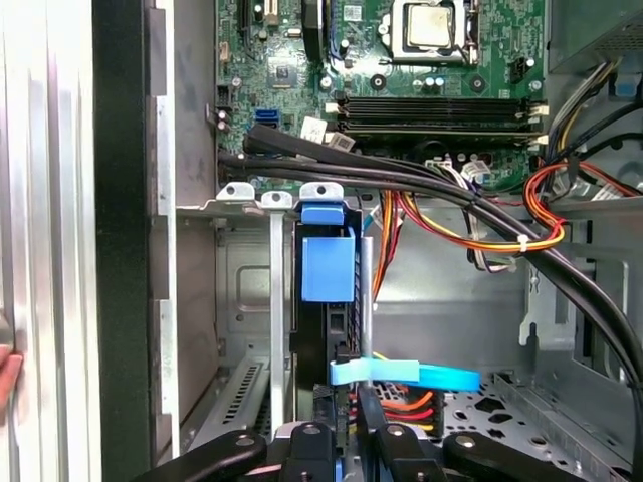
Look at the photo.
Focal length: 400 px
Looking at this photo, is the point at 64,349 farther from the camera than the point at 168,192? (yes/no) yes
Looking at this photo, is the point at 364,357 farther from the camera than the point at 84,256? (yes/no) no
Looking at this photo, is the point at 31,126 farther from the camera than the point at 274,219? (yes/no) yes
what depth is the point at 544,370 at 11.7 inches
